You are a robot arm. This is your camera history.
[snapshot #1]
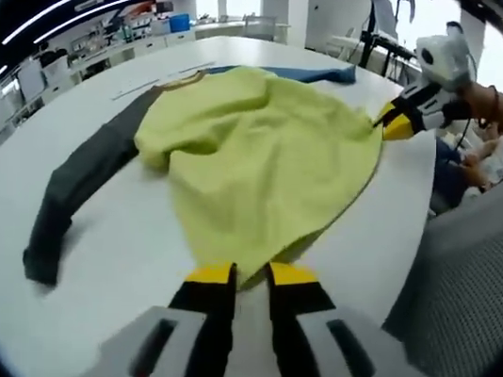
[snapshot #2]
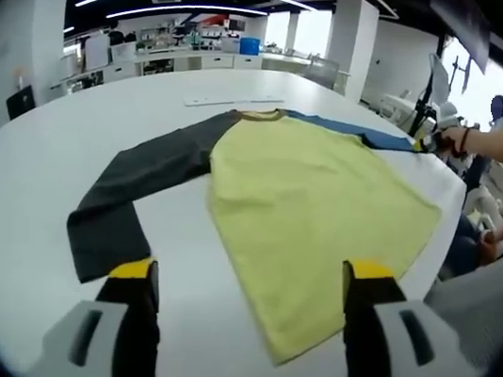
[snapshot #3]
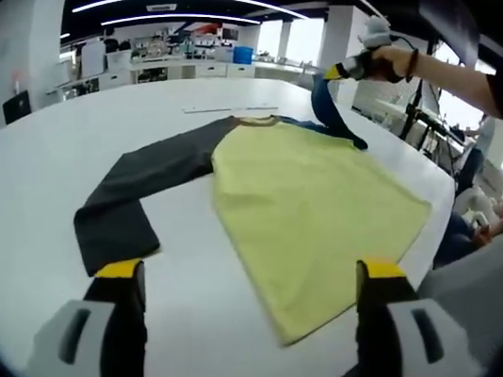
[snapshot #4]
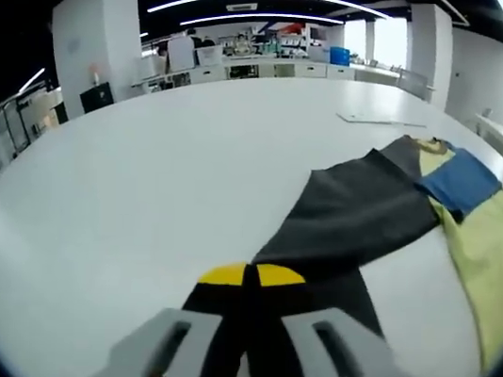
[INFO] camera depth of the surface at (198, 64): 187.6 cm
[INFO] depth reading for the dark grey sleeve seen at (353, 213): 17.0 cm
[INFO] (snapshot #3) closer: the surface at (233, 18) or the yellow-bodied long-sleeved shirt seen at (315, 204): the yellow-bodied long-sleeved shirt seen at (315, 204)
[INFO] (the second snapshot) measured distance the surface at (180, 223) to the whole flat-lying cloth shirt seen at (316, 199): 16.8 cm
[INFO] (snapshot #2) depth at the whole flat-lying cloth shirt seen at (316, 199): 24.9 cm
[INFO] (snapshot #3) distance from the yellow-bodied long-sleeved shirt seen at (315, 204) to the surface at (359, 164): 19.0 cm
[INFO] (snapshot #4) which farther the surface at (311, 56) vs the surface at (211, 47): the surface at (311, 56)
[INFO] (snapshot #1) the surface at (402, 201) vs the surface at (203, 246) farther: the surface at (402, 201)
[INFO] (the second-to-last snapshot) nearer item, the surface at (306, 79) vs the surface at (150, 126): the surface at (150, 126)
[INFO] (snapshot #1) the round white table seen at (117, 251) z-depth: 13.6 cm
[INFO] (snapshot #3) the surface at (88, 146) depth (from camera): 30.2 cm
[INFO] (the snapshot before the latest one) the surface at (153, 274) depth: 15.3 cm
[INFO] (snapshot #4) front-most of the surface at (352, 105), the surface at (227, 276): the surface at (227, 276)
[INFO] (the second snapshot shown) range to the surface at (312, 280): 16.5 cm
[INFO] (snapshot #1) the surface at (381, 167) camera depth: 20.4 cm
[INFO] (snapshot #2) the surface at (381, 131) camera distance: 51.8 cm
